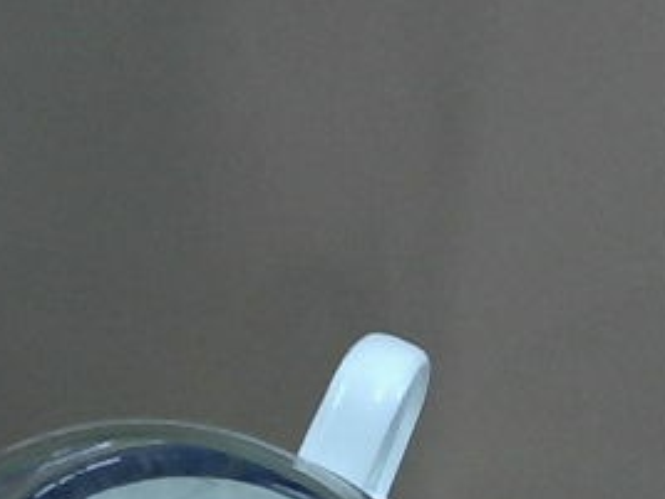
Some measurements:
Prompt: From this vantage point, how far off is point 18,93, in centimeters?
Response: about 33.3 centimeters

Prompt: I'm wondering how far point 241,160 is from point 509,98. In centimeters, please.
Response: about 7.4 centimeters

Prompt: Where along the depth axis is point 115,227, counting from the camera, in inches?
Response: about 12.6 inches

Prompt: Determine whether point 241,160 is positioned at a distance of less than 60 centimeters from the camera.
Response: yes

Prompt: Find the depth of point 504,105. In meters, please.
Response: about 0.308 meters

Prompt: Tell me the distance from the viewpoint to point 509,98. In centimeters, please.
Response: about 30.9 centimeters

